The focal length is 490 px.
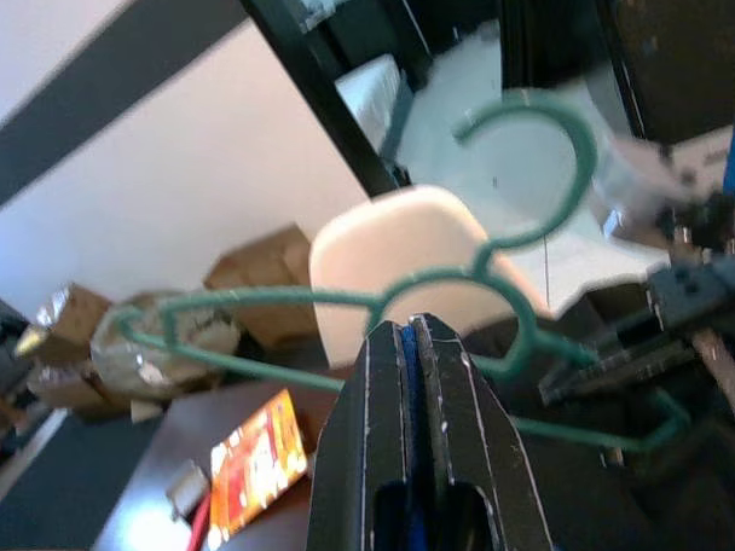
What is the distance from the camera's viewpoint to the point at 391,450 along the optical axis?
69 millimetres

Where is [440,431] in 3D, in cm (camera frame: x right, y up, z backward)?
(1.0, -2.2, -7.0)

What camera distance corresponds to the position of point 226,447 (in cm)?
64.8

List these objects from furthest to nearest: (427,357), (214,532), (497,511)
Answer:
(214,532)
(427,357)
(497,511)

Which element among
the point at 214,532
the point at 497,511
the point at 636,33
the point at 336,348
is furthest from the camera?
the point at 636,33

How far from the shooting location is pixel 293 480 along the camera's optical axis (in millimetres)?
525

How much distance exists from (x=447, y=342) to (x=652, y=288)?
174 mm

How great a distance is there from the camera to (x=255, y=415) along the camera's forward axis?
2.190 feet

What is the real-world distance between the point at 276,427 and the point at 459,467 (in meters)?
0.577

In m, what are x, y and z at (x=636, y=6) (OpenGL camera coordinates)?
(0.576, 0.577, -1.042)

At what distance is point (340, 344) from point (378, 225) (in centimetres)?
19.7

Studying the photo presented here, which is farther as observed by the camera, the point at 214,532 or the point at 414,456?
the point at 214,532

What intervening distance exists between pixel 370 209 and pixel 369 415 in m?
0.643

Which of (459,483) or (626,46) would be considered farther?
(626,46)

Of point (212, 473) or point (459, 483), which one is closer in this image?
point (459, 483)

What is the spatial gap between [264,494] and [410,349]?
51.1 centimetres

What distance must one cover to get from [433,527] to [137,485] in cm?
78.0

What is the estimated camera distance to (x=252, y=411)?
0.679 m

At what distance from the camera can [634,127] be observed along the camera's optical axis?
1.155m

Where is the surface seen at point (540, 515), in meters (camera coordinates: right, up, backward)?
(0.022, -0.031, -0.063)

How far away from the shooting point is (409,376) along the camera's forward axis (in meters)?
0.088

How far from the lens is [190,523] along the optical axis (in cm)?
57.9

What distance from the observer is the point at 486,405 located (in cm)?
7.7
